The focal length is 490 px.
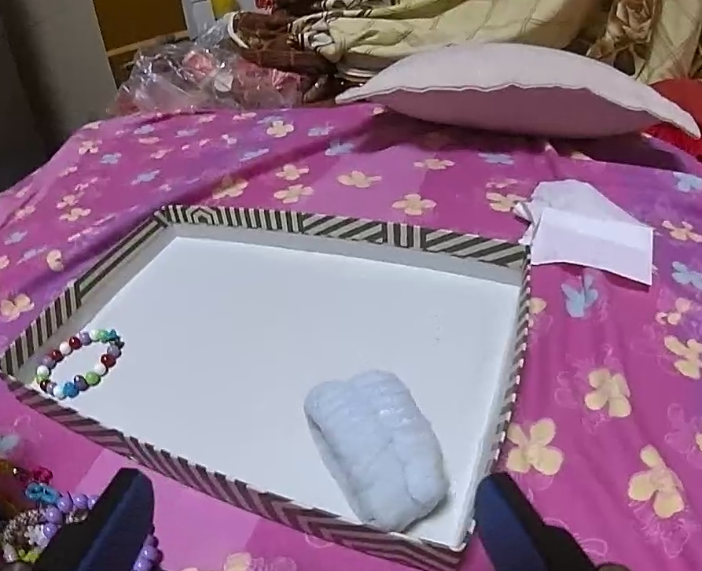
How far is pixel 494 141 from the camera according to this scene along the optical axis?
0.59 meters

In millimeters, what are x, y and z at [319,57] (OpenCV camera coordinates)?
(-54, -462, 893)

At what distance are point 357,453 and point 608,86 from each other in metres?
0.50

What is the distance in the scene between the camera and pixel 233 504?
0.23 m

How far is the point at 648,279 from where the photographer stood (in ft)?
1.07

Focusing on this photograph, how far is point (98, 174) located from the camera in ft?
2.15

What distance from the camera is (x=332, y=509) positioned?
21.9cm

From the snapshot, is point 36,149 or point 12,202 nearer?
point 12,202

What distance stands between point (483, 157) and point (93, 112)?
1.54 metres

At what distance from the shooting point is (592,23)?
77.7 centimetres

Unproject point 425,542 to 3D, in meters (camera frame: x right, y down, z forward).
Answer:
(0.031, 0.099, 0.167)

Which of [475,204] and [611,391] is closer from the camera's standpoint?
[611,391]

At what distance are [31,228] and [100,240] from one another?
0.21m

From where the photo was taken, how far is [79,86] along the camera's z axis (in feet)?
4.75

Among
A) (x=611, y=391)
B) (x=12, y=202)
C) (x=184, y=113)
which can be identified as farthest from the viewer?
(x=184, y=113)

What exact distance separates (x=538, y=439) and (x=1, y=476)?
1.095ft

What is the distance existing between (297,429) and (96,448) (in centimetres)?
13.1

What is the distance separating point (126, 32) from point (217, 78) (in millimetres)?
599

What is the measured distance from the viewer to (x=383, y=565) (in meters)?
0.20

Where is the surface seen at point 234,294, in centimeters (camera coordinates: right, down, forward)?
(-9.0, 0.6, 36.8)

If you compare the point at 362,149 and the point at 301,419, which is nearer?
the point at 301,419

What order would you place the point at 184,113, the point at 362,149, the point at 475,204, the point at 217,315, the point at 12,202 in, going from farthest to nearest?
1. the point at 184,113
2. the point at 12,202
3. the point at 362,149
4. the point at 475,204
5. the point at 217,315

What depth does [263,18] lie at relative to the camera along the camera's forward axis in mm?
963
